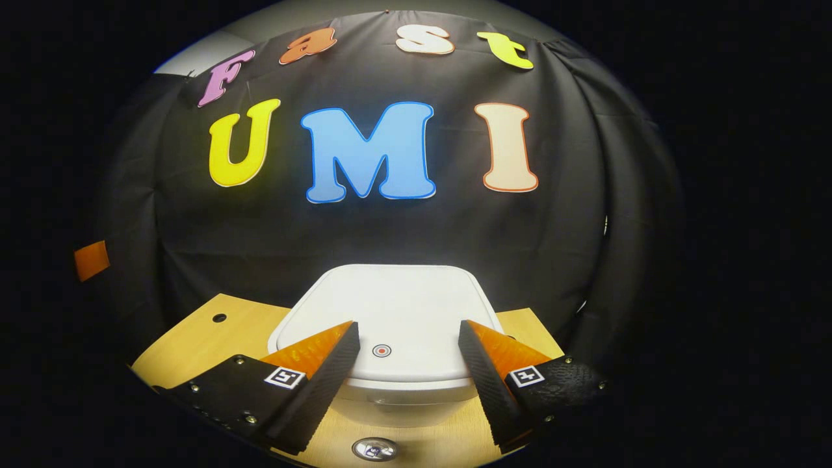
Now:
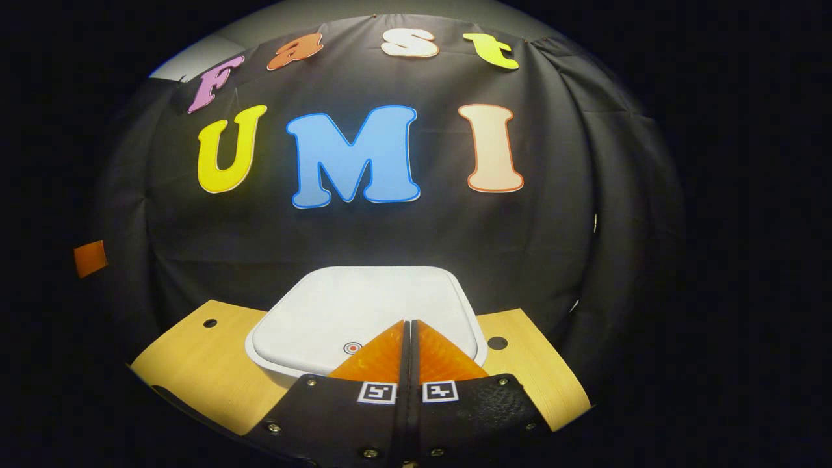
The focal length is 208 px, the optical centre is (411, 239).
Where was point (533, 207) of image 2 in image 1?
[546, 207]
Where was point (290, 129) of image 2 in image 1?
[304, 123]
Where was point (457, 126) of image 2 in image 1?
[473, 124]
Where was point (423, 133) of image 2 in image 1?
[439, 130]
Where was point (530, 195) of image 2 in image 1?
[543, 195]
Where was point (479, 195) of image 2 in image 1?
[494, 194]
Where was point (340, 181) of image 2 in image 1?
[356, 176]
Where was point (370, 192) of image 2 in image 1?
[385, 188]
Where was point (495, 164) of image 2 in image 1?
[511, 163]
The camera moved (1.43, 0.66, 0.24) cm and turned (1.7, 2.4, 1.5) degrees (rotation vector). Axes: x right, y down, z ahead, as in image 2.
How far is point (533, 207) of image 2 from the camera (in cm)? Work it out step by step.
Same point in image 1: (546, 207)
Lens distortion: too large to triangulate
Depth ≈ 52.5 cm
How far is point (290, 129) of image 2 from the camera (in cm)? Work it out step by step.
Same point in image 1: (304, 123)
Lens distortion: too large to triangulate
Depth ≈ 41.7 cm
